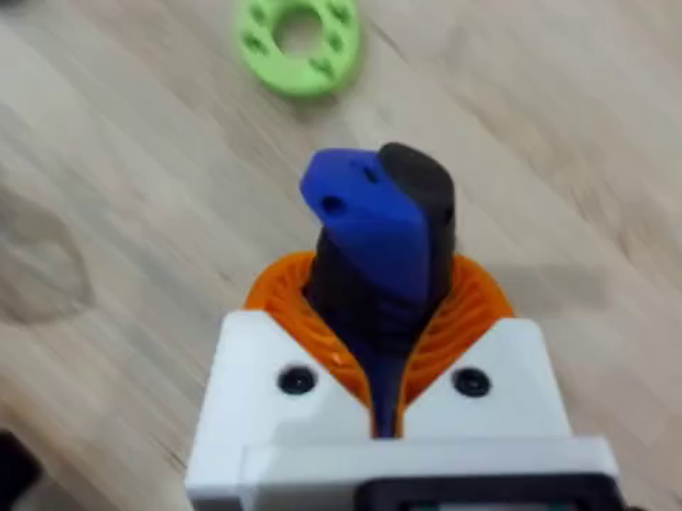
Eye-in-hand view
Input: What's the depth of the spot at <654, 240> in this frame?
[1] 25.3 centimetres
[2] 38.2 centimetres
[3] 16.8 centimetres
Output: 2
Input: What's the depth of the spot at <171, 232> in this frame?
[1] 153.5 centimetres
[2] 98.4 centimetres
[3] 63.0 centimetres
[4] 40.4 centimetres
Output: 4
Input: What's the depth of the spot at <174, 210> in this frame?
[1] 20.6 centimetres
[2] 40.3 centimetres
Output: 2
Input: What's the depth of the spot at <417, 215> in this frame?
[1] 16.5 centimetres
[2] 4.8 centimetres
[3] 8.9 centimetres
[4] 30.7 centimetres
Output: 1
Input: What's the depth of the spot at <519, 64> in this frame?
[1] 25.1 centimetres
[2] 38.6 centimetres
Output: 2
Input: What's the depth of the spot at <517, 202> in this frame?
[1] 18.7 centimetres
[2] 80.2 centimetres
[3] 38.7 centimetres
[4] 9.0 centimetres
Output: 3
